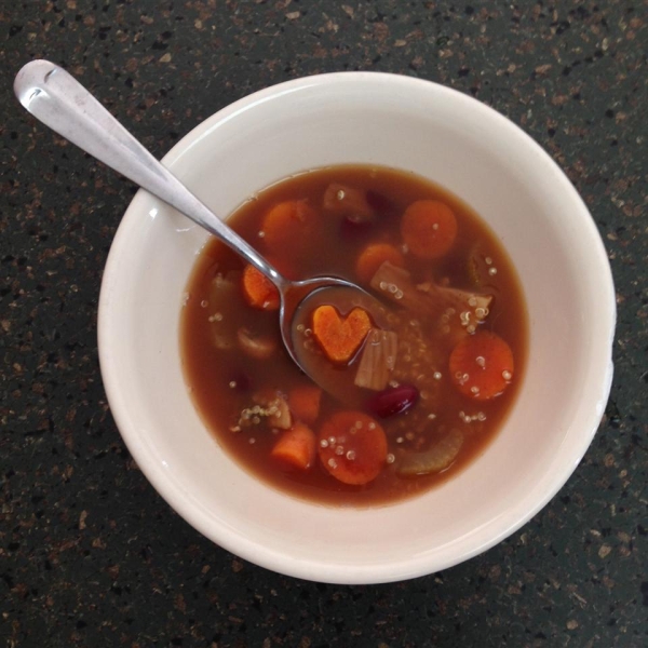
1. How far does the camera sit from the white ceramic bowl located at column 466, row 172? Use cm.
It's 34.8 centimeters away.
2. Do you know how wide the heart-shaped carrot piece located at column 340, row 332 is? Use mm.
18 millimeters wide.
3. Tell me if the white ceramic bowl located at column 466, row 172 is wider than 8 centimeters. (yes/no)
yes
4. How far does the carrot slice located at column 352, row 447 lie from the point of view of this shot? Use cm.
Roughly 35.8 centimeters from the viewpoint.
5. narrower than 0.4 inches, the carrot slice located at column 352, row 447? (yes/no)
no
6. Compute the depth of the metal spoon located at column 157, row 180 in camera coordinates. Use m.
Somewhere near 0.323 meters.
